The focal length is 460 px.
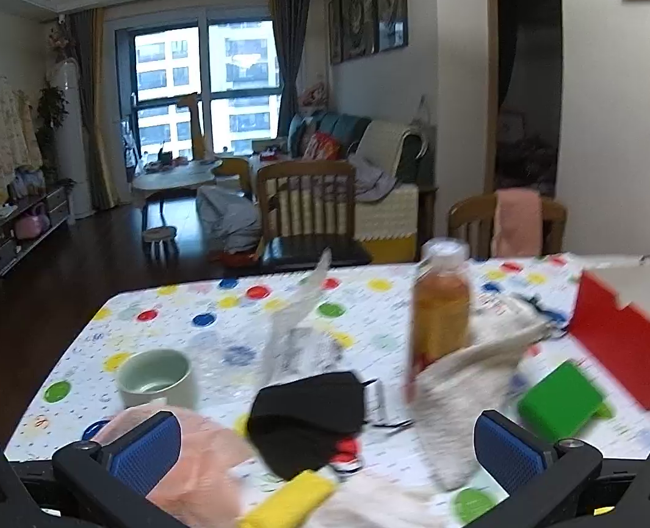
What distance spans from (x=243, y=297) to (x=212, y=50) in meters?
4.593

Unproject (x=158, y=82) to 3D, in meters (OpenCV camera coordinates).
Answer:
(-1.837, -2.050, 4.568)

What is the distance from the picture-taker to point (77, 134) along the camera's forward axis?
4.109 meters

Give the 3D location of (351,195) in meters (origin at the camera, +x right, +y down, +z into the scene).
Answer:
(0.116, -0.308, 2.028)

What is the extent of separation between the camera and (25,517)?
0.172 ft

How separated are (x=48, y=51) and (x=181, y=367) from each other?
4.988 meters

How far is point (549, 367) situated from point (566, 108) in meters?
1.056

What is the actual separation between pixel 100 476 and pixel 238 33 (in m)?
5.185

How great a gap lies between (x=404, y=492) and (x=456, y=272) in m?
0.214

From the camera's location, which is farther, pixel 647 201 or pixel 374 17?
pixel 374 17

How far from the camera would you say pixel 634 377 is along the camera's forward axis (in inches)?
17.90

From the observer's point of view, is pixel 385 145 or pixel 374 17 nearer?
pixel 385 145

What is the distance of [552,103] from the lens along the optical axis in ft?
11.291

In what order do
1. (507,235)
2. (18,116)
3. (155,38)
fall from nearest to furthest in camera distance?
(507,235)
(18,116)
(155,38)

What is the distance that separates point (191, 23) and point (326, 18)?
146.6cm

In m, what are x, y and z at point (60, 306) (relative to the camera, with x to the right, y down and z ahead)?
(-1.591, 0.228, 2.414)

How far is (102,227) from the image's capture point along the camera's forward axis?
3.937 meters

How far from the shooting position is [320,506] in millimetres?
329

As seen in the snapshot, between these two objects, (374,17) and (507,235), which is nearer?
(507,235)

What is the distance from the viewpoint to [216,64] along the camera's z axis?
180.25 inches

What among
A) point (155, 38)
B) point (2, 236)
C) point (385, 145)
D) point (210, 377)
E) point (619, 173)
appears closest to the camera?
point (210, 377)

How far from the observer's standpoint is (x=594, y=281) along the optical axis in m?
0.545

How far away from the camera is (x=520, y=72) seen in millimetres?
3805
